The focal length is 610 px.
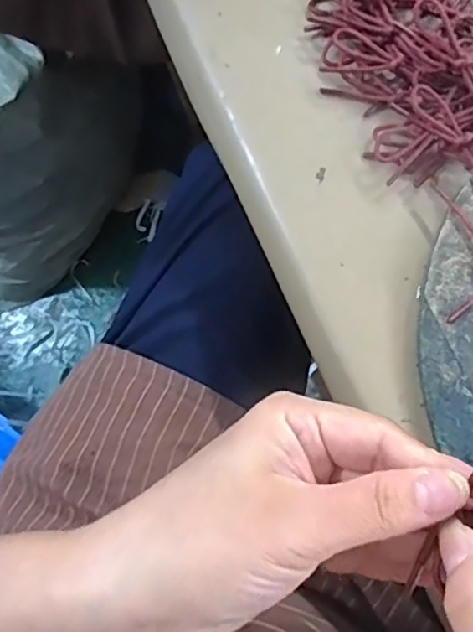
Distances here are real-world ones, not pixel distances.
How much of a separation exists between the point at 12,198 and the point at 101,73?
0.210 meters

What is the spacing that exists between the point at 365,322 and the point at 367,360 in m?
0.021

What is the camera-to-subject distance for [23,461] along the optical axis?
437 millimetres

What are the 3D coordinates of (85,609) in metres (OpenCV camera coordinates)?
(-0.043, 0.087, 0.194)

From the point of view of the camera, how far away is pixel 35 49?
0.721m

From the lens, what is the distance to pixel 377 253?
326 millimetres

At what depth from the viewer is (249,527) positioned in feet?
0.604

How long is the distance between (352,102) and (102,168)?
67.9 cm

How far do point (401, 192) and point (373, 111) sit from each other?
51 millimetres

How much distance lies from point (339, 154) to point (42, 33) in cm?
45.8

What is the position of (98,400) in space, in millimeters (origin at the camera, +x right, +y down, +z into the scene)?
(-87, 54, 421)

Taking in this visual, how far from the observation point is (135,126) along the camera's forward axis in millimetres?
956

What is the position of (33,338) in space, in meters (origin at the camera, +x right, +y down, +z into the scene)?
(-0.325, 0.035, 1.075)

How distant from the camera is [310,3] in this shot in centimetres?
35.9

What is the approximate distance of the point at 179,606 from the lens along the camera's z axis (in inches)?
7.39

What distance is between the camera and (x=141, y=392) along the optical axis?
0.410 m

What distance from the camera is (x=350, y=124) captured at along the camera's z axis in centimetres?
34.2
